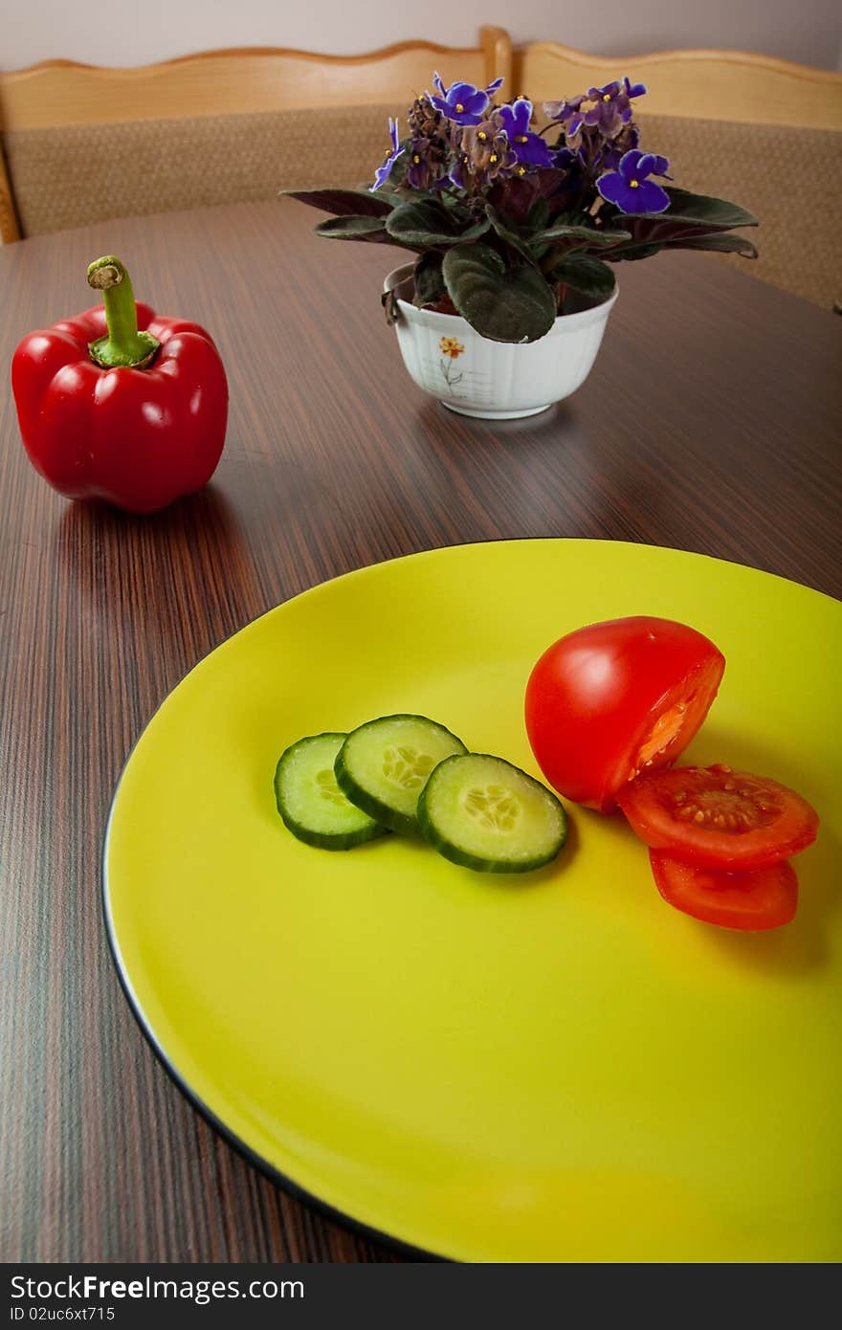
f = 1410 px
<question>Measure the straight-line distance from the tomato slice located at x=720, y=817 to the red bell pepper located at x=121, y=399.</question>
<answer>297 millimeters</answer>
<question>Does the tomato half located at x=619, y=704 have a width larger than 120 millimeters? Answer yes or no.</question>
<answer>No</answer>
<question>Width of the red bell pepper located at x=121, y=399 greater than 200 millimeters? Answer yes or no.</question>
<answer>No</answer>
<question>Measure the width of the cucumber slice located at x=491, y=815 from the image.</question>
<answer>44 millimeters</answer>
<question>If you measured straight from the tomato half located at x=619, y=704 to the cucumber slice located at x=491, y=815 with a ruler, what would you get?</question>
<answer>50 millimeters</answer>
<question>what length is the tomato slice located at x=720, y=817</question>
<answer>57 millimeters</answer>
<question>depth of the tomato slice located at x=720, y=817</question>
<answer>403 millimeters</answer>
